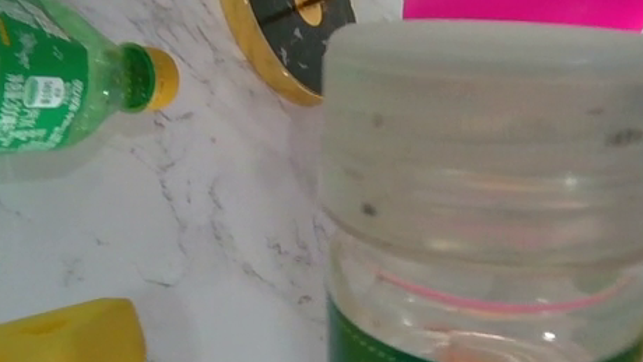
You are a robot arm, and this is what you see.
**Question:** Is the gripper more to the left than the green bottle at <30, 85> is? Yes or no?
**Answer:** no

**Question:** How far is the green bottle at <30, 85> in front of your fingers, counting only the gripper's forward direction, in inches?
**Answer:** 3.9 inches from the fingertips.

